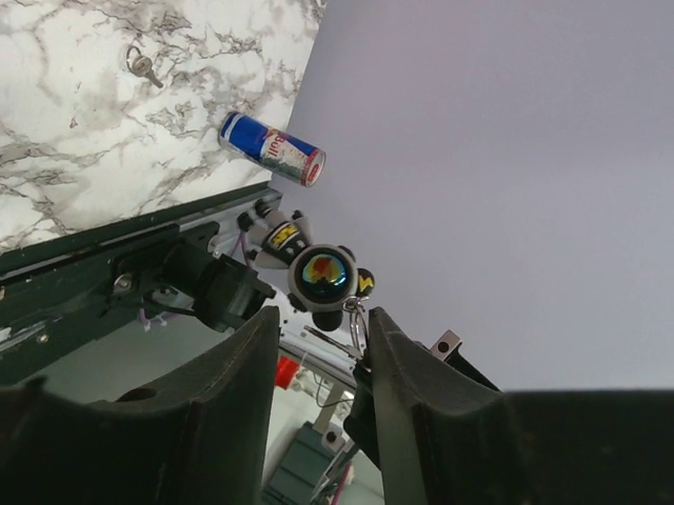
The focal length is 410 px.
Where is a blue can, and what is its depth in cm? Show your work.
Location: (275, 149)
Edges: (222, 126), (320, 171)
Size in the image = √((320 - 222)² + (171 - 126)²) = 108 px
Actual size ≈ 13.8 cm
Depth = focal length · actual size / size in the image = 410 · 13.8 / 108 = 52.4 cm
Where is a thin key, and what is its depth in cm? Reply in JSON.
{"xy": [141, 67], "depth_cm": 37.0}
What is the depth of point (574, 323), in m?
0.701
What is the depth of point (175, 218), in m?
0.536
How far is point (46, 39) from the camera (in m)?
0.287
